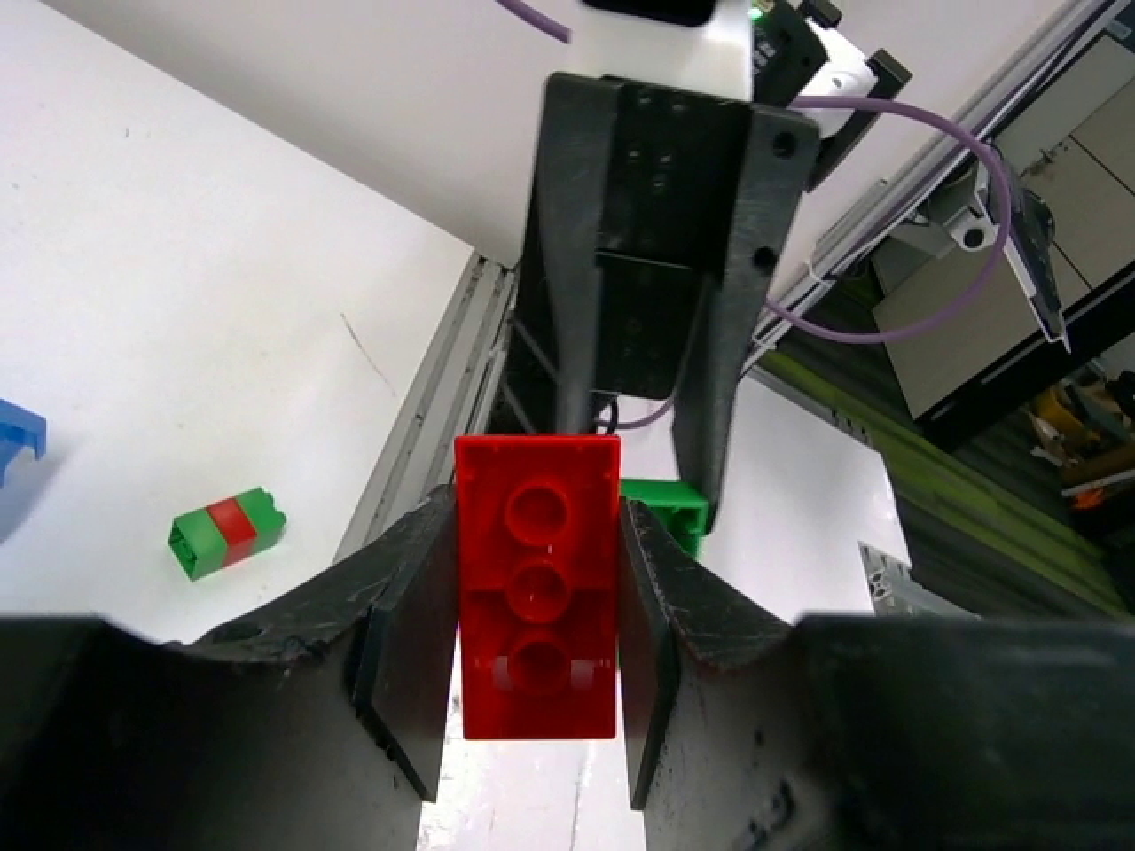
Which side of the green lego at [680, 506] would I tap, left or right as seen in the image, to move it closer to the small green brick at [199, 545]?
Right
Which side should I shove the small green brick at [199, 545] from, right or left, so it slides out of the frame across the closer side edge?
Right
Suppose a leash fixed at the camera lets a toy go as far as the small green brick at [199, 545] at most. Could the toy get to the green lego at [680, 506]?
Yes
